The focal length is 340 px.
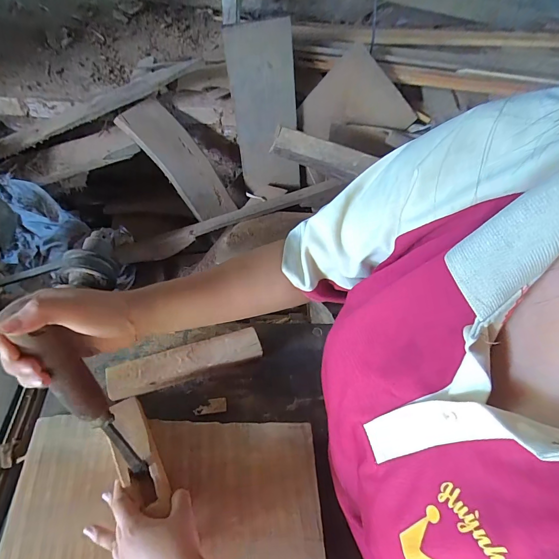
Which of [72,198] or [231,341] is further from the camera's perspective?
[72,198]

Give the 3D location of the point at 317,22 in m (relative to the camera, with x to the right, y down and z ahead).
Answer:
(0.163, -1.111, 1.458)

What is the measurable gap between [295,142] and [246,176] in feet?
1.208

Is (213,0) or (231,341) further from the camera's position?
(213,0)

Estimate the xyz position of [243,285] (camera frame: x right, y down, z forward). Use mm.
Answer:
(-38, 6, 354)

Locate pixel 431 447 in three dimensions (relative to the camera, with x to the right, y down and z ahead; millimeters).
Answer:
(94, 104, 209)

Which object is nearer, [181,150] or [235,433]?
[235,433]

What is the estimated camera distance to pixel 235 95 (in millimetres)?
1244

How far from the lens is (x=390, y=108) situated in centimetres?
121.3

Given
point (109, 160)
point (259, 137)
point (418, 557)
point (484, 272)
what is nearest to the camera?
point (484, 272)

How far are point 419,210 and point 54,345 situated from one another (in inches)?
11.76

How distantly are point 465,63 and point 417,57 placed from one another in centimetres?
17.8

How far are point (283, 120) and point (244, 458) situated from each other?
4.469 ft

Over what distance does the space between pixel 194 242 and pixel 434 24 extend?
1.406 m

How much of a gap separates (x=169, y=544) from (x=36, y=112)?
1.478 m

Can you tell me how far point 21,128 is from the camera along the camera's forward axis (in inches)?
49.32

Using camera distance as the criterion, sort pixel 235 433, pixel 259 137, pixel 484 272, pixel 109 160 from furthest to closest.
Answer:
1. pixel 259 137
2. pixel 109 160
3. pixel 235 433
4. pixel 484 272

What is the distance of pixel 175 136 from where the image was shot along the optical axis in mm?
1267

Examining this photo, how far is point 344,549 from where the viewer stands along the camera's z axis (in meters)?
0.425

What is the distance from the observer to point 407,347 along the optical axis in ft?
0.765

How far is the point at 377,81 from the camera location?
1193 mm

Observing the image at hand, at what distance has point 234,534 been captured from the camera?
0.391m

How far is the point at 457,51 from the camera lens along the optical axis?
51.33 inches
